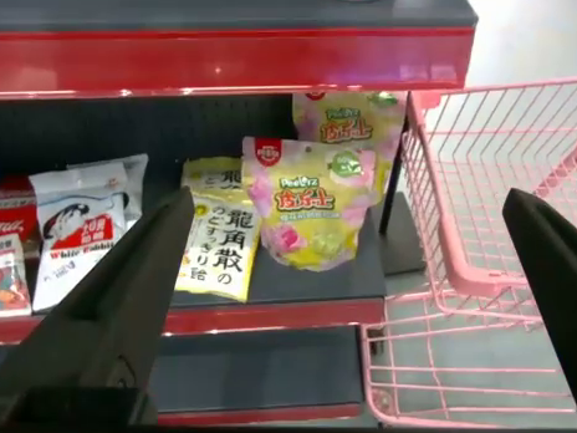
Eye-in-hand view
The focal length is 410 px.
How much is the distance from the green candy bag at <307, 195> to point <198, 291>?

They're about 21 cm apart.

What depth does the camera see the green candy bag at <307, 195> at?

It's 54 cm away.

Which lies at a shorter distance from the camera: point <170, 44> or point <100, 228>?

Point <170, 44> is closest.

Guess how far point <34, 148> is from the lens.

I'd estimate 74 cm.

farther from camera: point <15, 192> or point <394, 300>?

The more distant is point <394, 300>.

